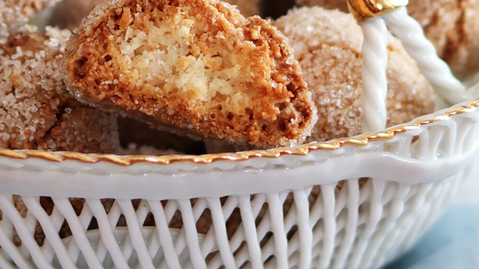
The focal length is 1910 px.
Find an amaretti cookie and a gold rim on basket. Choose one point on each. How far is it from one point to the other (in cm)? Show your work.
Amaretti cookie: pixel (190, 69), depth ≈ 36.8 cm
Gold rim on basket: pixel (206, 156), depth ≈ 36.0 cm
Offset in the image plane ≈ 1.6 cm
Depth offset = 36.8 − 36.0 = 0.8 cm
Distance = √(offset in the image plane² + depth offset²) = √(1.6² + 0.8²) = 1.8 cm
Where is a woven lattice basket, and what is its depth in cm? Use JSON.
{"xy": [173, 209], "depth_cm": 37.2}
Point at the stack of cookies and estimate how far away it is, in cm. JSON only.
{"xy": [187, 2], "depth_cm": 37.4}
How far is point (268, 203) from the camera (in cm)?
37.4
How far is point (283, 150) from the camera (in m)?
0.36
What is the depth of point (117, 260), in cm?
37.9
